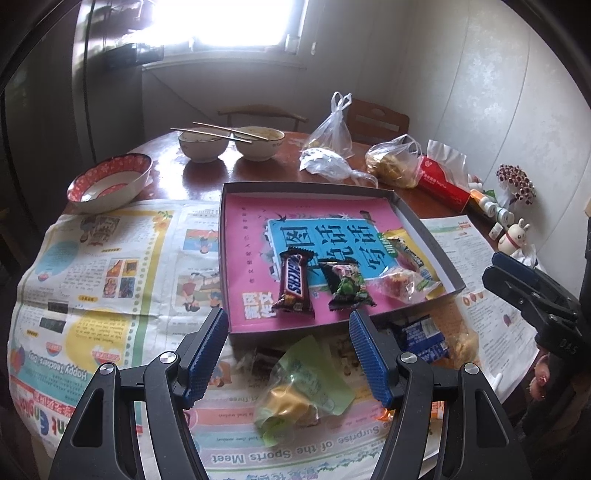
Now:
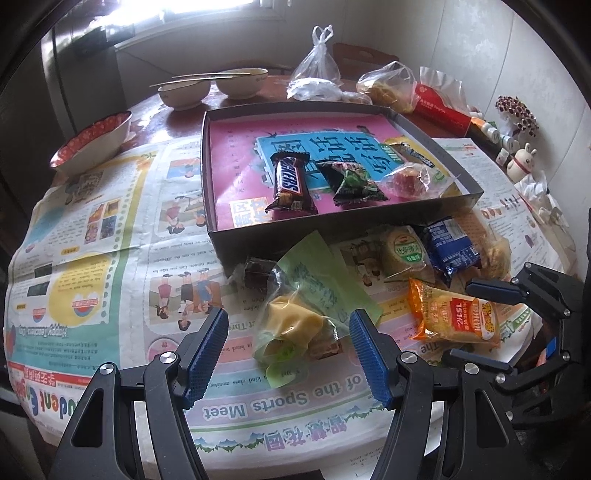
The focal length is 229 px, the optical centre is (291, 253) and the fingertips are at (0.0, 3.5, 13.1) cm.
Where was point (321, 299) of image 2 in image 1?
[309, 388]
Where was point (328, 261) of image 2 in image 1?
[317, 356]
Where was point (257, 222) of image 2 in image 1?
[264, 320]
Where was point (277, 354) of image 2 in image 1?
[272, 422]
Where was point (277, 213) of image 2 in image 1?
[281, 315]
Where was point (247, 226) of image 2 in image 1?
[258, 329]
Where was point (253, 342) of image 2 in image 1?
[254, 413]
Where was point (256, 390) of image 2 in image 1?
[253, 445]
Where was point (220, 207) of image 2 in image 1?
[233, 297]
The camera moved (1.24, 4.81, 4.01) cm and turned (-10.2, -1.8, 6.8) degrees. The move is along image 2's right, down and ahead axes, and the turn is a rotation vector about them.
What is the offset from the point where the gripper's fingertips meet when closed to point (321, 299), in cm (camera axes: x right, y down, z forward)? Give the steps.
Match in image 1: (309, 388)
Lens distortion: too large to triangulate
Depth by eye: about 13.7 cm
Right of the camera = (x - centre x) * depth / focal length = (321 - 291) * 13.7 / 229 = 1.8 cm
Down from the camera = (y - centre y) * depth / focal length = (299 - 253) * 13.7 / 229 = 2.8 cm
From the fingertips = (right, down, depth) - fingertips = (1.8, 2.8, 13.7) - (0.0, 3.5, 13.1) = (1.8, -0.7, 0.6) cm
If I closed now, would that point be between the fingertips? maybe
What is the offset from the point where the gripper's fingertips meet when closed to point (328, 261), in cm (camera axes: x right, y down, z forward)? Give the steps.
Match in image 1: (317, 356)
Lens distortion: too large to triangulate
Depth by eye: about 16.2 cm
Right of the camera = (x - centre x) * depth / focal length = (328 - 291) * 16.2 / 229 = 2.6 cm
Down from the camera = (y - centre y) * depth / focal length = (261 - 253) * 16.2 / 229 = 0.6 cm
From the fingertips = (right, down, depth) - fingertips = (2.6, 0.6, 16.2) - (0.0, 3.5, 13.1) = (2.6, -2.9, 3.1) cm
If I closed now, would that point be between the fingertips? no
